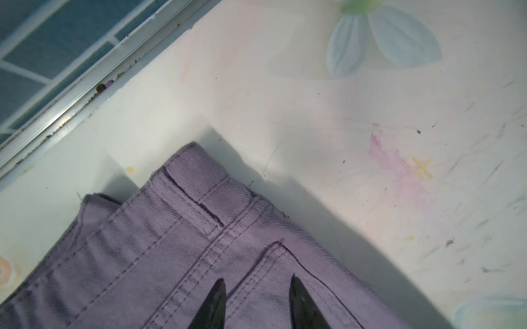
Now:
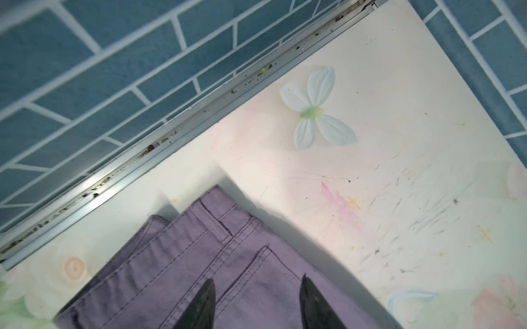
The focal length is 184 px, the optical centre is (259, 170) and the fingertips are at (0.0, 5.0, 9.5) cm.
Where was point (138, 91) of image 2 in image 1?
out of view
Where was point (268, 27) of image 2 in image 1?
out of view
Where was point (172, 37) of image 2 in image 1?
out of view
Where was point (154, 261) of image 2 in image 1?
[95, 269]
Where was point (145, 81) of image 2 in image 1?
out of view
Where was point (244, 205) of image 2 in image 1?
[241, 175]
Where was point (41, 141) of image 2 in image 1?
out of view
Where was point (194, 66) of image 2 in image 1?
out of view
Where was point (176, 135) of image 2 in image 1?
[137, 64]
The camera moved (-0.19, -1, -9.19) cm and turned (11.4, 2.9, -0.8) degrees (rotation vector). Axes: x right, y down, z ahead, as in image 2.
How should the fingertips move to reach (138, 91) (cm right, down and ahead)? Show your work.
Same point in image 1: out of view, so can't triangulate
Depth ≈ 18.4 cm
Right of the camera ≈ -12.1 cm
Down from the camera ≈ -7.4 cm
From the fingertips = (right, down, depth) - fingertips = (-12.1, -7.4, 18.4) - (0.0, 5.0, 9.5) = (-12.1, -12.4, 8.9) cm
Is that point where the fingertips would close? no
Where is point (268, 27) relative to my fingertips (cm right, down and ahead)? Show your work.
Same point in image 1: out of view, so can't triangulate
Depth ≈ 22.2 cm
Right of the camera ≈ 1.1 cm
Down from the camera ≈ -16.2 cm
From the fingertips = (right, down, depth) - fingertips = (1.1, -16.2, 22.2) - (0.0, 5.0, 9.5) = (1.1, -21.2, 12.7) cm
Is that point where the fingertips would close? no
